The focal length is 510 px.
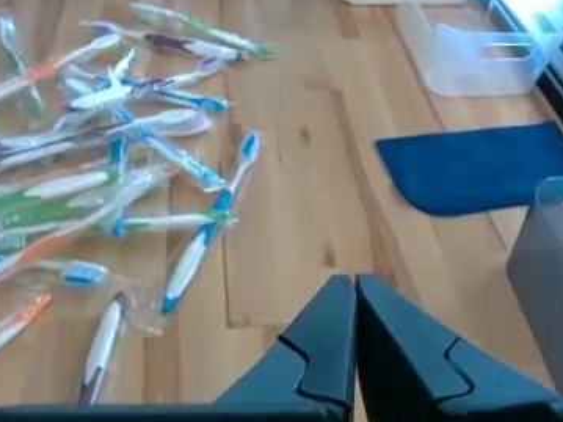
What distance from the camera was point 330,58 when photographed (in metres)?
0.58

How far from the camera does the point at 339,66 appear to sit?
0.57 metres

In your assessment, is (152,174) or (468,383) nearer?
(468,383)

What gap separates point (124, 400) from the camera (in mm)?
329

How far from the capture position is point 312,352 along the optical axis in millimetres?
70

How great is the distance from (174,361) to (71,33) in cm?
41.8

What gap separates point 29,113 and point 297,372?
500mm

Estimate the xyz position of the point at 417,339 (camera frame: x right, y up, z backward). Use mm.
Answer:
(20, -19, -74)

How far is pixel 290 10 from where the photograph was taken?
64.1 cm

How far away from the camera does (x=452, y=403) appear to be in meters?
0.06

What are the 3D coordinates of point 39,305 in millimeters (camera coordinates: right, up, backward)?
(-168, -66, -366)

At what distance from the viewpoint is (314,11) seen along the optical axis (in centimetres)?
64.1

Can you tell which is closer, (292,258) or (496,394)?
(496,394)

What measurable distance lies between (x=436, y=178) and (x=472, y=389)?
1.380ft

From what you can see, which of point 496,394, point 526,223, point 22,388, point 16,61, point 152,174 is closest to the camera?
point 496,394

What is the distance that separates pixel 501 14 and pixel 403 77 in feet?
0.62

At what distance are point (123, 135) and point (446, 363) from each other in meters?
0.42

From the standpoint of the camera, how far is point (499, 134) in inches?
19.74

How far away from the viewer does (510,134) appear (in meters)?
0.50

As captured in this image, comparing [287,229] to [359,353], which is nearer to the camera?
[359,353]

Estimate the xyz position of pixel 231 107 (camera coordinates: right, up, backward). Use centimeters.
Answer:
(-4.9, 10.3, -51.5)

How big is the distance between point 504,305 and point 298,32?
0.40 meters

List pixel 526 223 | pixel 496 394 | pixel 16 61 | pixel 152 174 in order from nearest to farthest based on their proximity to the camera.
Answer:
pixel 496 394, pixel 526 223, pixel 152 174, pixel 16 61
